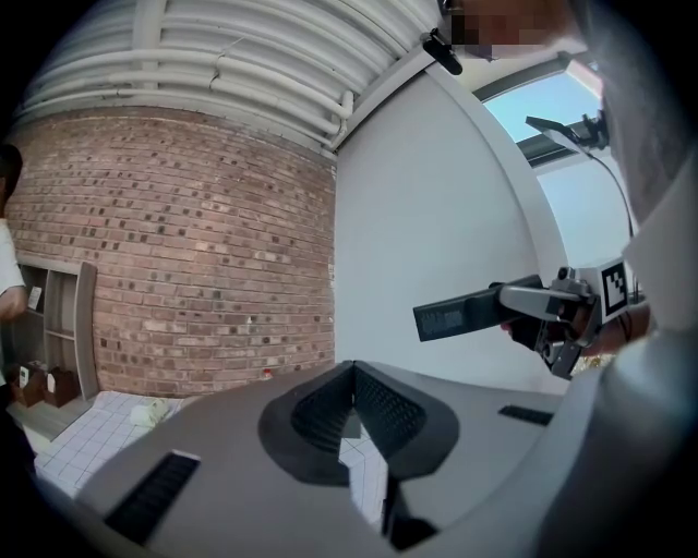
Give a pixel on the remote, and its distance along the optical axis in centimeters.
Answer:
(460, 315), 17.8 centimeters

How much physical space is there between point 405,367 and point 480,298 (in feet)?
1.999

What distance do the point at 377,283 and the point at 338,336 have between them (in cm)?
46.2

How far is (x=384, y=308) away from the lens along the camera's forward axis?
786mm

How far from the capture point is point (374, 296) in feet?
2.762

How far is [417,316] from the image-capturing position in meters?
0.201

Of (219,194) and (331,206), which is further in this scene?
(331,206)

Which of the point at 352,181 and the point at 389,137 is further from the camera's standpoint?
the point at 352,181

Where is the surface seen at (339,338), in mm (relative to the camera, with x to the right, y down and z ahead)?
(-69, 374, 1034)

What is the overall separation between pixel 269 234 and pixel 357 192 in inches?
25.30

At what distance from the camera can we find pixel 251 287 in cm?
80.8

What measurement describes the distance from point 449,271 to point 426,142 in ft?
2.245

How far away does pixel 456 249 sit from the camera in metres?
0.544

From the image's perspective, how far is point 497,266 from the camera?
0.427m

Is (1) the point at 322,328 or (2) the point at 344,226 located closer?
(1) the point at 322,328

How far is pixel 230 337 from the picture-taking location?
27.70 inches

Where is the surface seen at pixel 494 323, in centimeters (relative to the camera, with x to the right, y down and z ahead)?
(17.8, 5.2, 16.2)

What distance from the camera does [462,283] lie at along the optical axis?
51.6cm
